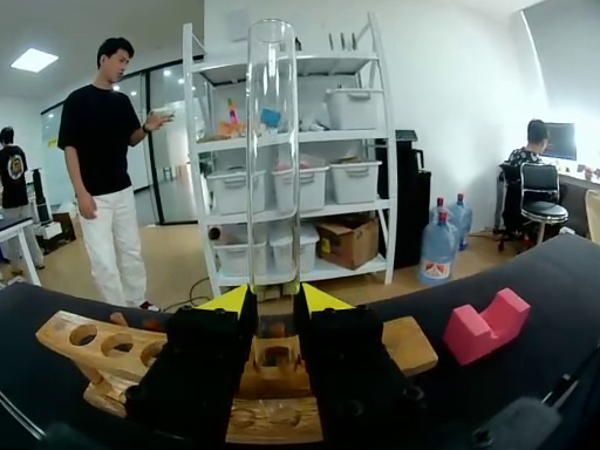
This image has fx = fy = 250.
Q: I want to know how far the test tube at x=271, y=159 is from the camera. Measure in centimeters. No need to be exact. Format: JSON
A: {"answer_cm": 10}
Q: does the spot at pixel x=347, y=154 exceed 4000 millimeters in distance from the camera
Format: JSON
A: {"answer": false}
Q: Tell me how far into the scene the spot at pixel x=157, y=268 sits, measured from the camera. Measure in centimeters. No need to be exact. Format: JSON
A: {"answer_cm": 197}
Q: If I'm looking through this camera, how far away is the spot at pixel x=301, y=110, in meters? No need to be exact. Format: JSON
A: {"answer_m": 1.67}
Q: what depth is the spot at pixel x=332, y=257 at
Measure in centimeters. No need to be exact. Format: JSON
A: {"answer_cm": 160}
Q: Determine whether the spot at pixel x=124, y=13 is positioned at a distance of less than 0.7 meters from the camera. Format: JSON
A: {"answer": false}
